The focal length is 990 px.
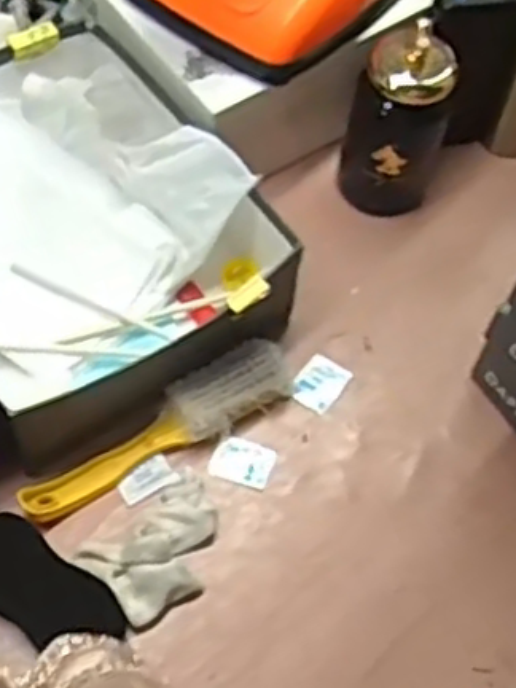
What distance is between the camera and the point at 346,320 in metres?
0.832

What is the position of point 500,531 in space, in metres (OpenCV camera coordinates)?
(0.178, 0.138, 0.734)

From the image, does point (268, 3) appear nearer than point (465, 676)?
No

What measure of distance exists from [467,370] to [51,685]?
1.644 feet

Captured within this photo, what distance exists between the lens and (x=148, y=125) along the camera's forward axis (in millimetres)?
856

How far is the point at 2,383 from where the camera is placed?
77.0 cm

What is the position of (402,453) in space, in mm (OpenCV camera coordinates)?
(110, 85, 768)

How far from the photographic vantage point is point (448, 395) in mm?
798

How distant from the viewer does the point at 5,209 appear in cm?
80.8

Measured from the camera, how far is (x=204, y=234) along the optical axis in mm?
788

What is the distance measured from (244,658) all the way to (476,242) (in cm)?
43.4

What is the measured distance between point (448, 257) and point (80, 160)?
1.081 ft

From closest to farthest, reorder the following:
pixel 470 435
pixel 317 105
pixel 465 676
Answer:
1. pixel 465 676
2. pixel 470 435
3. pixel 317 105

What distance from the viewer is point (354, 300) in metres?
0.844

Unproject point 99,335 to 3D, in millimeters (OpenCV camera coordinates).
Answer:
(-126, -7, 781)

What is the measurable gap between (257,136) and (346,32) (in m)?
0.116

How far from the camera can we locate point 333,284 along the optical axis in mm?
848

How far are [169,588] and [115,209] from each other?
308 millimetres

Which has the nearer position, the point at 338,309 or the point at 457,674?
the point at 457,674

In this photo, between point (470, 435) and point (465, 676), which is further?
point (470, 435)

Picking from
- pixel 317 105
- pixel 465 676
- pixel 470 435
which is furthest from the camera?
pixel 317 105

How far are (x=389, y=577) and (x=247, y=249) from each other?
0.951 feet

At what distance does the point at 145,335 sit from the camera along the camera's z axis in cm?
78.0
